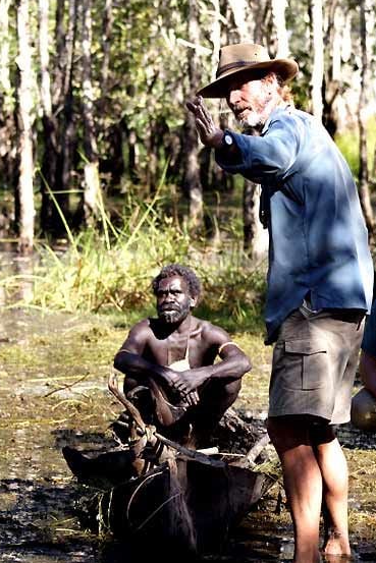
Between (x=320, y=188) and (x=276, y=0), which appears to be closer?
(x=320, y=188)

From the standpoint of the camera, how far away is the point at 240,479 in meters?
5.55

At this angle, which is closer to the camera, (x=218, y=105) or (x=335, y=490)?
(x=335, y=490)

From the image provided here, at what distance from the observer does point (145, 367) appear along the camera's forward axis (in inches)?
253

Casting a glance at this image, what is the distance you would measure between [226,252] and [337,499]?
26.8 feet

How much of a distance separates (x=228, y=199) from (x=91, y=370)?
708 inches

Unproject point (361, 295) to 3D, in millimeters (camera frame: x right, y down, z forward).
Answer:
(607, 50, 4957)

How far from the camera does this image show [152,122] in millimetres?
30759

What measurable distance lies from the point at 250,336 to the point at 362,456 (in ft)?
13.3

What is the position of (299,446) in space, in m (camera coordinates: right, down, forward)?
(0.39, 0.58, 5.00)

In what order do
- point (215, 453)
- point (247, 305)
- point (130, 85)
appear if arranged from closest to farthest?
1. point (215, 453)
2. point (247, 305)
3. point (130, 85)

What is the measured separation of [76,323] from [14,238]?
863cm

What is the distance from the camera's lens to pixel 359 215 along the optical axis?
16.7ft

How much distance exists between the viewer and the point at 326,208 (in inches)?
195

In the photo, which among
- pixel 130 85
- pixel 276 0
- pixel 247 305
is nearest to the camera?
pixel 247 305

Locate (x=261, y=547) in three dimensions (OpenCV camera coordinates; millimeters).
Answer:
(291, 1055, 5615)

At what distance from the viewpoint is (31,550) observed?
5.52 metres

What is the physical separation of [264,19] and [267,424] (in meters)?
19.0

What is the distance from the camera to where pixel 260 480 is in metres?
5.65

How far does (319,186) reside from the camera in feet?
16.2

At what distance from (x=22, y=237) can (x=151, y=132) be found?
1334 centimetres

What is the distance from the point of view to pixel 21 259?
17483mm

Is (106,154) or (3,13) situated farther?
(106,154)
